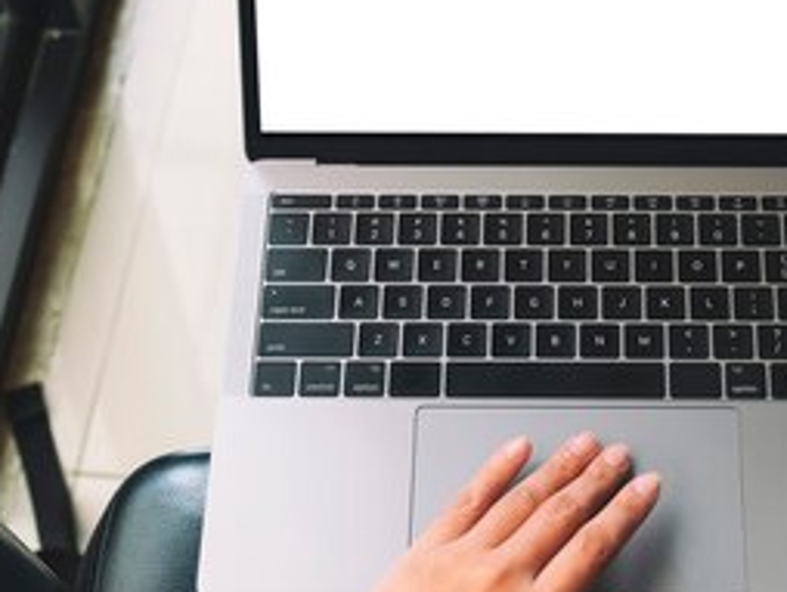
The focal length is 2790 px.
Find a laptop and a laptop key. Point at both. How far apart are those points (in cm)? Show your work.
Laptop: at (584, 144), depth ≈ 125.8 cm
Laptop key: at (556, 379), depth ≈ 122.7 cm
Gap across the image ≈ 10.4 cm
Depth gap = 125.8 - 122.7 = 3.1 cm
Straight-line distance = sqrt(gap across the image^2 + depth gap^2) = sqrt(10.4^2 + 3.1^2) = 10.9 cm
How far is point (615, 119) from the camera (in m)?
1.257
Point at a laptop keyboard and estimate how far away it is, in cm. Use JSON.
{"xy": [580, 296], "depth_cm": 124.5}
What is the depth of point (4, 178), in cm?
173.5
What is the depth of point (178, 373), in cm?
168.9
